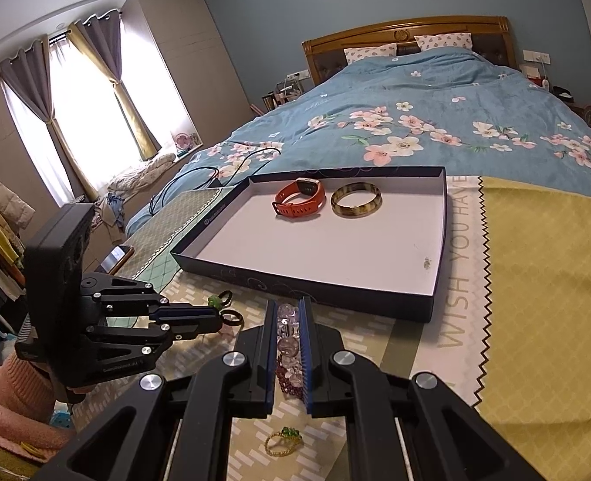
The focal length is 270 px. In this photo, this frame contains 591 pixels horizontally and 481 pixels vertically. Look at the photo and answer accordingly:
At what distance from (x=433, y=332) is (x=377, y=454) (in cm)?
14.9

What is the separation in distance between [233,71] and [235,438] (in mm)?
3197

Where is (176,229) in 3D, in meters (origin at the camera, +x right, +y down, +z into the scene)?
(-0.207, -0.019, 0.436)

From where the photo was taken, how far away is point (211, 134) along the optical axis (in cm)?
246.5

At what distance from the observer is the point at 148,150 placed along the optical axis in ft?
7.335

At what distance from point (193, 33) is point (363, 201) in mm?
2926

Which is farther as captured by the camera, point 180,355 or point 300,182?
point 300,182

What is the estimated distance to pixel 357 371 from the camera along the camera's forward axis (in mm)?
73

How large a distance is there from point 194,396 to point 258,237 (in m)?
0.274

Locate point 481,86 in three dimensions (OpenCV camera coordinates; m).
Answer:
(0.895, -0.732, 0.885)

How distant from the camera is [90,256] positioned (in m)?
1.649

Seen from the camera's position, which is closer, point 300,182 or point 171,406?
point 171,406

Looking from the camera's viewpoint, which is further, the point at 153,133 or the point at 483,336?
the point at 153,133

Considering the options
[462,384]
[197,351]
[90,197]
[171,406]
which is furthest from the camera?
[90,197]

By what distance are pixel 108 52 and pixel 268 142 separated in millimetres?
2257

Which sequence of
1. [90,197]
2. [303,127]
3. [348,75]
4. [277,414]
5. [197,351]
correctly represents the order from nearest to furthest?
1. [277,414]
2. [197,351]
3. [303,127]
4. [348,75]
5. [90,197]

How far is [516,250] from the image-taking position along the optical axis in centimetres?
18.3

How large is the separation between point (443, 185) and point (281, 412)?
11.14 inches

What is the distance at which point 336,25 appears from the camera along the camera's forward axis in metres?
1.755

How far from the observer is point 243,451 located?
138 millimetres

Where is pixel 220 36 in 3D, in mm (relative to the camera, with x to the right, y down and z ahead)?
(-812, -2288, 2267)

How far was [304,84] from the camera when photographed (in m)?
2.318

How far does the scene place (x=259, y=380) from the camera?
74 millimetres
